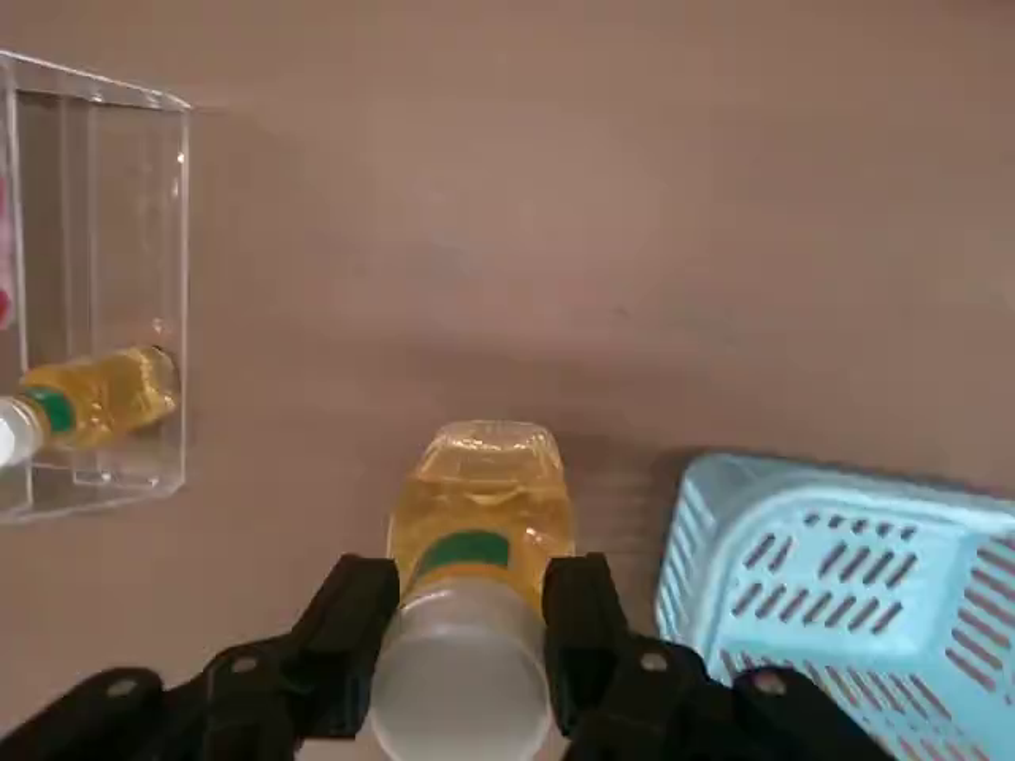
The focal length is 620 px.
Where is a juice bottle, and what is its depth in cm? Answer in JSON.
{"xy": [83, 403], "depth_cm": 40.5}
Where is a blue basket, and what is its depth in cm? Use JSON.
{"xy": [873, 585], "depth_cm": 54.7}
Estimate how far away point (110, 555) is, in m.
0.535
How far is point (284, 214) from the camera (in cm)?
48.2
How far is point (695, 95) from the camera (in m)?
0.469
